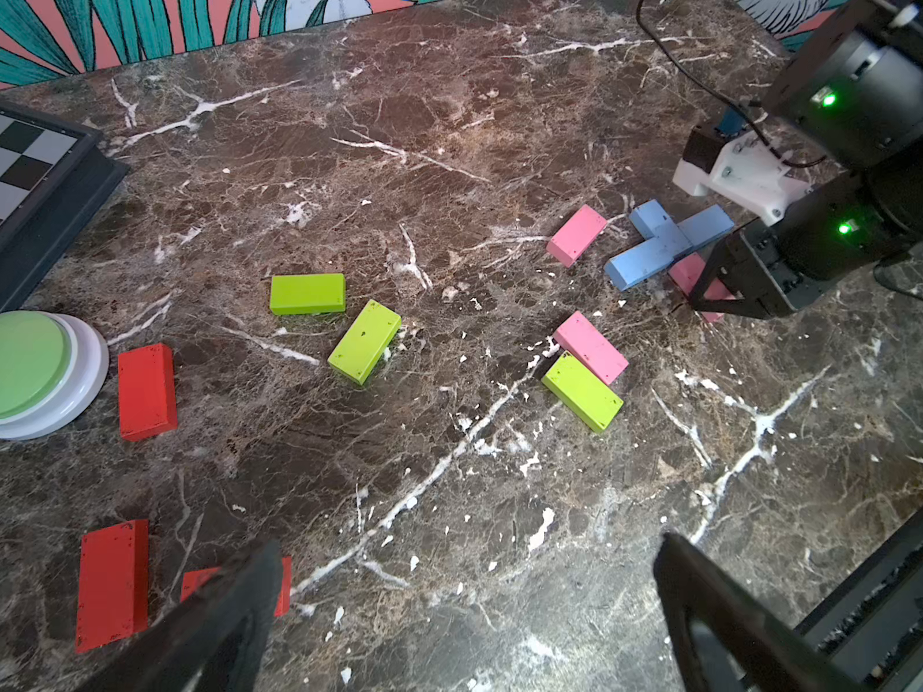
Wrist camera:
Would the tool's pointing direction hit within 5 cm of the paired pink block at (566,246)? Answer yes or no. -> no
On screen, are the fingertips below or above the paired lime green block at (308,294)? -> below
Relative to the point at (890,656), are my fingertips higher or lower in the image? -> higher
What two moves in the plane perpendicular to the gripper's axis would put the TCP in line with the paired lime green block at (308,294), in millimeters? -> 130 mm to the left, 28 mm down
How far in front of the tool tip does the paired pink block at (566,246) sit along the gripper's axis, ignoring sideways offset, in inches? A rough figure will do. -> approx. 12 in
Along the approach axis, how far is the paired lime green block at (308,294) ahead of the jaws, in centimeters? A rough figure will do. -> approx. 24 cm
